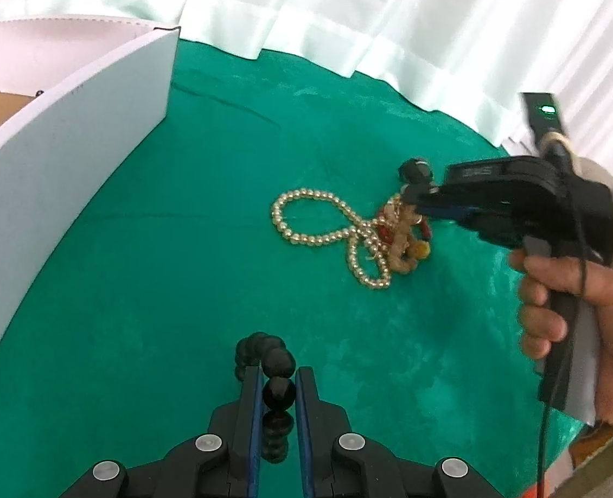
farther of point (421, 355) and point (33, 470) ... point (421, 355)
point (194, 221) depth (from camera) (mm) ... 234
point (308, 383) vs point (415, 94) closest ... point (308, 383)
